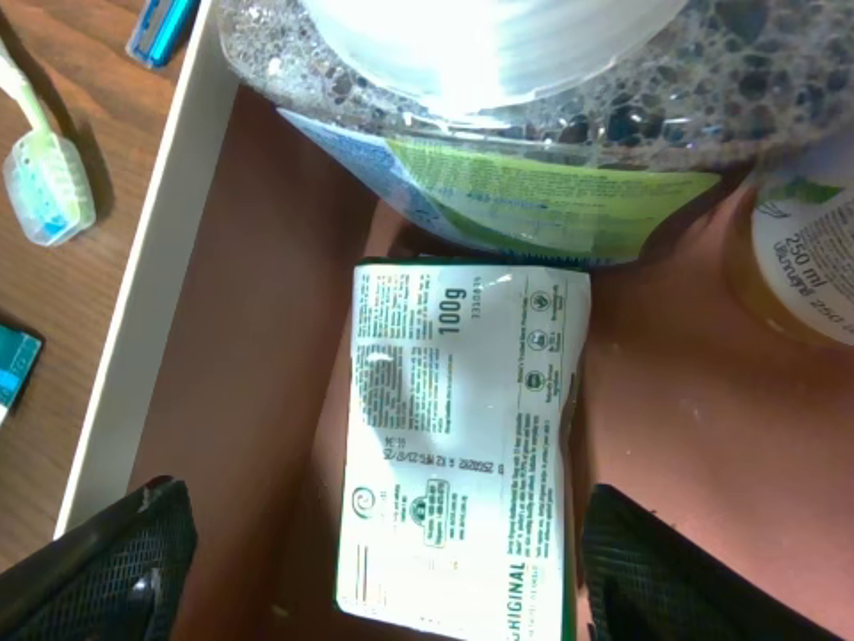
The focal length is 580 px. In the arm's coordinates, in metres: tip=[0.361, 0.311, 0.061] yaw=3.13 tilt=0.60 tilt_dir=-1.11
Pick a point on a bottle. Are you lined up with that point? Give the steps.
Bottle: pixel (840, 301)
Where the gripper would land if lowered vertically: (429, 487)
Offset right in the image ≈ 0.074 m
Offset up in the image ≈ 0.038 m
Image right, in the arm's axes = (cos(yaw), sin(yaw)) = (cos(3.13), sin(3.13)) = (-1.000, 0.012)
Image up, in the arm's axes = (-sin(yaw), cos(yaw)) = (-0.012, -1.000)
Move = offset right × image right + offset up × image up = 0.074 × (-1.000, 0.012) + 0.038 × (-0.012, -1.000) = (-0.074, -0.037) m
Target = tip + move = (0.361, 0.311) + (-0.074, -0.037) = (0.287, 0.274) m
Distance to move = √((-0.074)² + (-0.037)²) = 0.083 m
Lined up (within 0.02 m)? 0.083 ≥ 0.02, so no
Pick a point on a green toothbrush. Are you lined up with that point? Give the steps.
Green toothbrush: pixel (47, 178)
Where the gripper would land if lowered vertically: (429, 487)
Offset right in the image ≈ -0.135 m
Offset up in the image ≈ 0.089 m
Image right, in the arm's axes = (cos(yaw), sin(yaw)) = (cos(3.13), sin(3.13)) = (-1.000, 0.012)
Image up, in the arm's axes = (-sin(yaw), cos(yaw)) = (-0.012, -1.000)
Move = offset right × image right + offset up × image up = -0.135 × (-1.000, 0.012) + 0.089 × (-0.012, -1.000) = (0.134, -0.091) m
Target = tip + move = (0.361, 0.311) + (0.134, -0.091) = (0.495, 0.220) m
Distance to move = √(0.134² + (-0.091)²) = 0.162 m
Lined up (within 0.02 m)? 0.162 ≥ 0.02, so no
